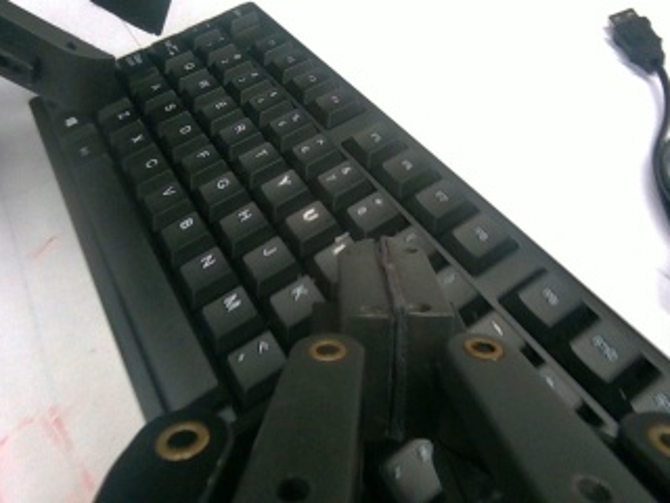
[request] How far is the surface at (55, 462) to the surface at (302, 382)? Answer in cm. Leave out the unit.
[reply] 11.8
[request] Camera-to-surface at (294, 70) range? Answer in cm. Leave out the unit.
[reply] 20.5
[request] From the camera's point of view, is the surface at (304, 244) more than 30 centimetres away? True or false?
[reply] False
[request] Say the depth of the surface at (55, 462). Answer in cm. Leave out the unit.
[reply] 13.8
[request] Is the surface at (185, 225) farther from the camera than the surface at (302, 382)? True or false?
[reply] True
